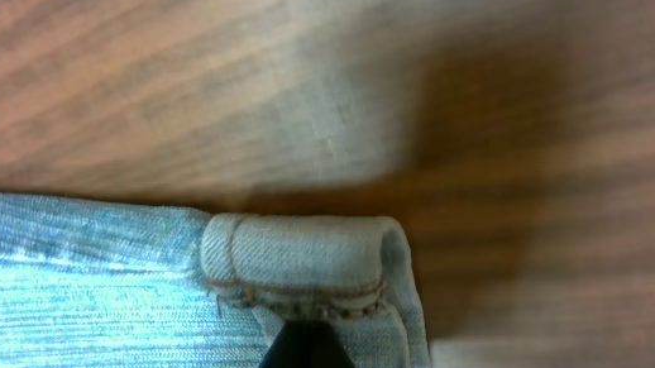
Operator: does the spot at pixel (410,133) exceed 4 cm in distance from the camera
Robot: yep
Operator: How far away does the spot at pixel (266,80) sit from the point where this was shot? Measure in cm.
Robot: 8.0 cm
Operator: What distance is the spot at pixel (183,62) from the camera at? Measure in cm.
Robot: 8.2 cm
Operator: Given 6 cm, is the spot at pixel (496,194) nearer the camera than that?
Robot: nope
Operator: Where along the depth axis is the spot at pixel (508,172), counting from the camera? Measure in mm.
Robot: 79 mm
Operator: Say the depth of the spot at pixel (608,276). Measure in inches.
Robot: 3.2 in
